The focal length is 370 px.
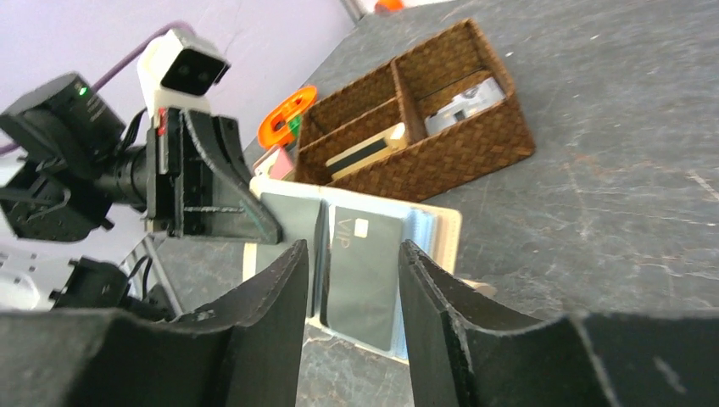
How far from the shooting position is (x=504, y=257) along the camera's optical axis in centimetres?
32.6

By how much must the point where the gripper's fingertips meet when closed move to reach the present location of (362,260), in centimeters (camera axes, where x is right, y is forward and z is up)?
(0.5, 8.3, -1.9)

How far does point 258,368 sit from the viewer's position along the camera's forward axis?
0.067m

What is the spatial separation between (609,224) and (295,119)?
508 millimetres

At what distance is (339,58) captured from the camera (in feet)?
2.570

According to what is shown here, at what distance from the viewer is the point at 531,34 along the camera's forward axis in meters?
0.489

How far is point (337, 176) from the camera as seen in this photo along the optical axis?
1.590 ft

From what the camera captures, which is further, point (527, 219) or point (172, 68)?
point (527, 219)

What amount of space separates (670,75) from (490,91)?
17.1 cm

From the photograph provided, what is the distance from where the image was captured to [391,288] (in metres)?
0.223

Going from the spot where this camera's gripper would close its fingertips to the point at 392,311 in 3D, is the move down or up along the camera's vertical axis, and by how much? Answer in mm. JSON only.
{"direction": "down", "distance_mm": 48}

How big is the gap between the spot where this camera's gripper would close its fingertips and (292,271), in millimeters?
47

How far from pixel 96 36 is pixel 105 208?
18.79 inches

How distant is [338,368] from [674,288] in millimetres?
274

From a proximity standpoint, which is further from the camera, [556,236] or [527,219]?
[527,219]

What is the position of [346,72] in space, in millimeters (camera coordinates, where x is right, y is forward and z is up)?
(-22, 729, 263)

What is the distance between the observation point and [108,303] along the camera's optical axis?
1.526ft

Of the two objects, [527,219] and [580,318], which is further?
[527,219]

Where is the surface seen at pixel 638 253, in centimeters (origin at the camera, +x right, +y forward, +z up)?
(20.9, 27.0, -3.7)

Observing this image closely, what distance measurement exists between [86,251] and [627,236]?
0.881m

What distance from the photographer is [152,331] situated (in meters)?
0.039

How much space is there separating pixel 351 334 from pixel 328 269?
4.4cm

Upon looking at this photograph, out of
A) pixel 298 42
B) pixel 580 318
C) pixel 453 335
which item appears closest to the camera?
pixel 580 318

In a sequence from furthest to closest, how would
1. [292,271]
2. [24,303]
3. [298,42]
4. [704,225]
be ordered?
[298,42], [24,303], [704,225], [292,271]

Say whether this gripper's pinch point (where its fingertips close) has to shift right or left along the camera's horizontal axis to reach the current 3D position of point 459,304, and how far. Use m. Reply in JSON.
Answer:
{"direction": "right", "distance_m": 0.024}

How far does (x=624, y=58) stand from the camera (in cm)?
38.2

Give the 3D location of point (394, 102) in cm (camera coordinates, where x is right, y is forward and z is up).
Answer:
(4.3, 42.7, 12.0)
